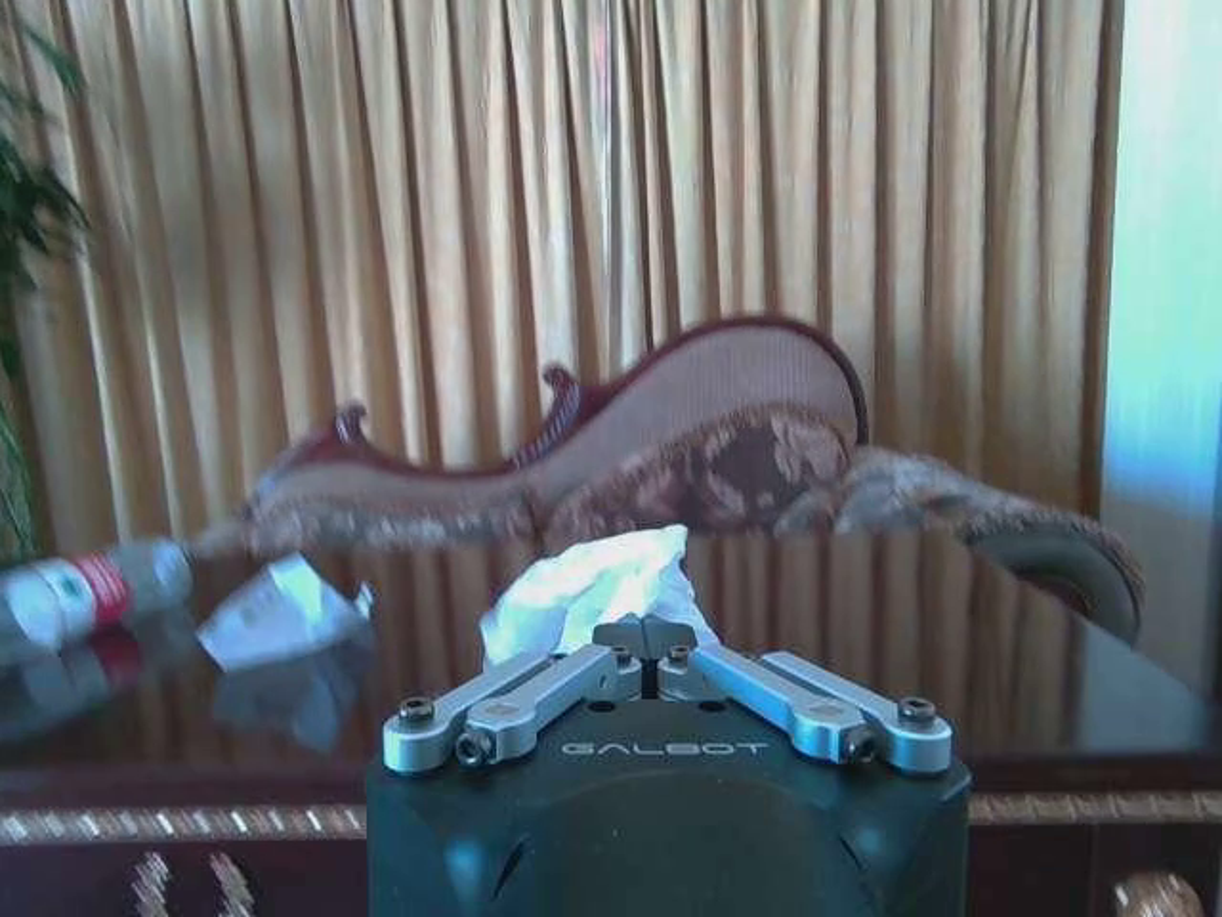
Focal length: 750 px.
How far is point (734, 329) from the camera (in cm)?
195.6
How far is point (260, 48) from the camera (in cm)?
239.1
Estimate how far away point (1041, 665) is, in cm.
48.9
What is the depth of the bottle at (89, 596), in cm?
62.5
